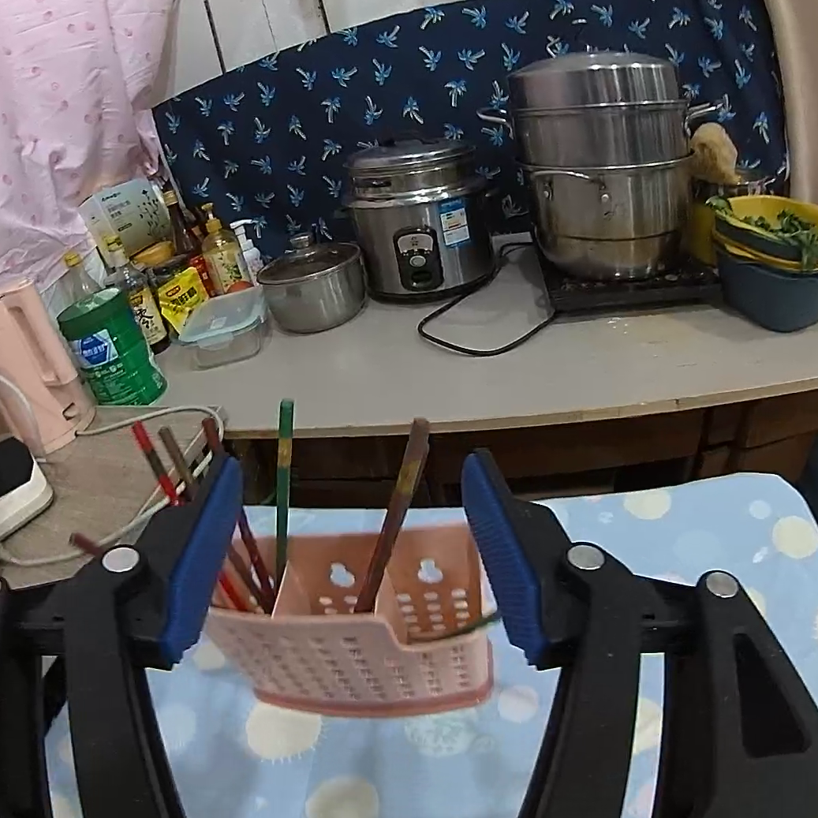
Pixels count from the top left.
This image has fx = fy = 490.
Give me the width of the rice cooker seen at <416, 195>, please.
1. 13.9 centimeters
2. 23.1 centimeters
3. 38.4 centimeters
2. 23.1 centimeters
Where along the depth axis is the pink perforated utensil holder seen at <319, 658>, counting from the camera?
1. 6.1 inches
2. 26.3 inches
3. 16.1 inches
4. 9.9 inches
4. 9.9 inches
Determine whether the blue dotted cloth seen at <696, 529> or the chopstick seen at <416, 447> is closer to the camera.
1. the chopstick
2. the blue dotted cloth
1. the chopstick
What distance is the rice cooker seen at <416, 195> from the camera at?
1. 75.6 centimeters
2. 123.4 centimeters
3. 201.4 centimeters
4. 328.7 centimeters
1. 75.6 centimeters
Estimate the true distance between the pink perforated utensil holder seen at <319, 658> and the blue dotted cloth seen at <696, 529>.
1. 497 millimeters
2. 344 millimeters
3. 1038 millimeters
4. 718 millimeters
2. 344 millimeters
